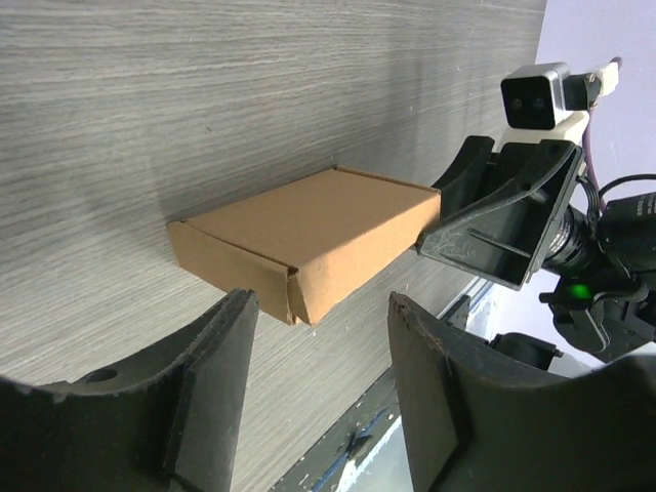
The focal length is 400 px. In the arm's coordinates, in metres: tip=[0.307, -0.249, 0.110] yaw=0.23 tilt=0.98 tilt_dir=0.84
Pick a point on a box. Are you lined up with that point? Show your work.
Box: at (301, 243)
Where the gripper would land if lowered straight down: (280, 281)
Gap right in the picture ≈ 0.020 m
Gap up in the picture ≈ 0.009 m
Picture right, in the arm's axes = (cos(yaw), sin(yaw)) = (cos(0.23), sin(0.23)) = (0.974, 0.228)
Picture up, in the arm's axes = (-sin(yaw), cos(yaw)) = (-0.228, 0.974)
Move = gap right · picture right + gap up · picture up = 0.020 · (0.974, 0.228) + 0.009 · (-0.228, 0.974) = (0.017, 0.013) m
New position = tip + move = (0.307, -0.249) + (0.017, 0.013) = (0.324, -0.236) m
Length of the move = √(0.017² + 0.013²) = 0.021 m
Lined up (within 0.02 m)? 0.021 ≥ 0.02, so no
